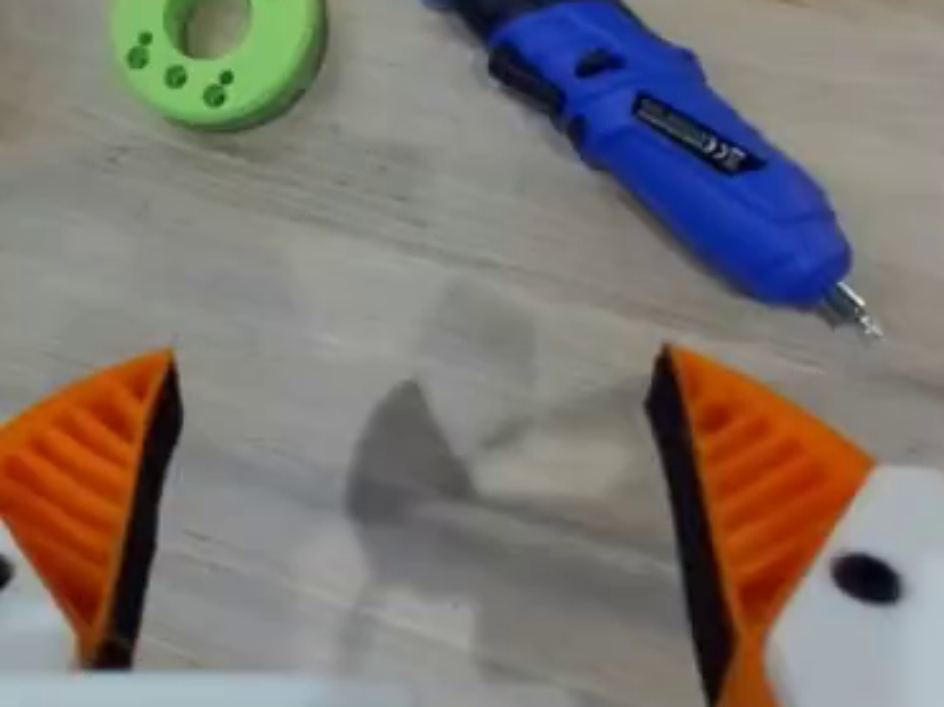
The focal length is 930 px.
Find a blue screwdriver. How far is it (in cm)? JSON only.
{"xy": [586, 64], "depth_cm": 34.1}
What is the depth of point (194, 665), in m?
0.39
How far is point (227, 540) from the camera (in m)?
0.39
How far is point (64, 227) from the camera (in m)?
0.41
